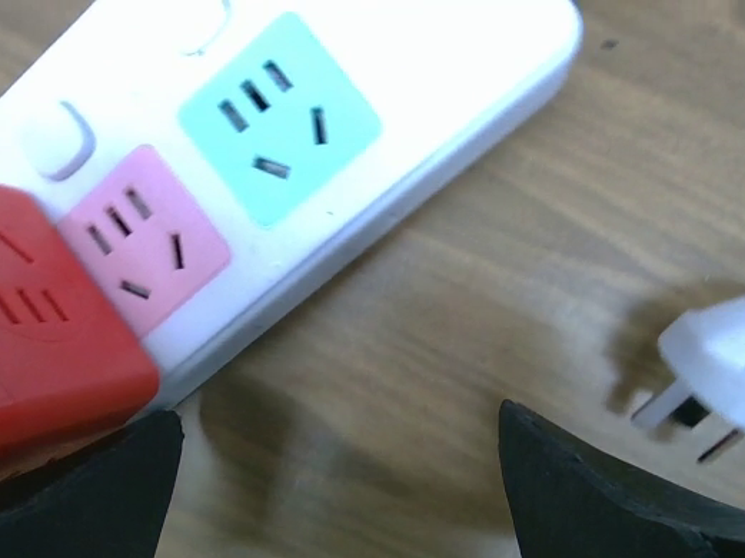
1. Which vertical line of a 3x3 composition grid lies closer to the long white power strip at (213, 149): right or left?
left
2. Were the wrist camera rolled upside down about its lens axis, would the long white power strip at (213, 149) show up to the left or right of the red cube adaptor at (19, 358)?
left
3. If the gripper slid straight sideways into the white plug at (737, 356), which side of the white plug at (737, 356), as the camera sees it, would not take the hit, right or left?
right
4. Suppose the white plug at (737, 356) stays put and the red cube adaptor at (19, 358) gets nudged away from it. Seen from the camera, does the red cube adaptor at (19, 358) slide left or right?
left
